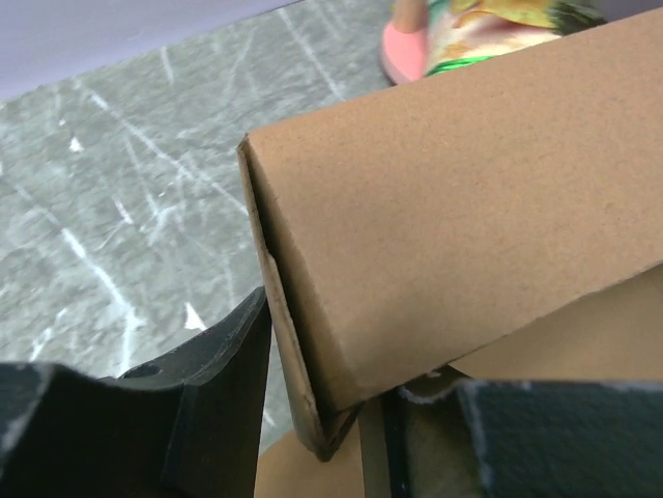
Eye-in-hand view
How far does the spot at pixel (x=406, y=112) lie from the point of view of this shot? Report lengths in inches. 3.5 in
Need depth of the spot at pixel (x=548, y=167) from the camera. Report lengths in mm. 84 mm
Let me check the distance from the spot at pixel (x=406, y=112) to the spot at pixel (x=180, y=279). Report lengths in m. 0.233 m
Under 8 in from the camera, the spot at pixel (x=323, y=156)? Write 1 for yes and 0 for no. 1
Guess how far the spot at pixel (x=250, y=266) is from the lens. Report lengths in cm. 29.2 cm
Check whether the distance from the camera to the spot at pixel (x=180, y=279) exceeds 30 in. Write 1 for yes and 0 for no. 0
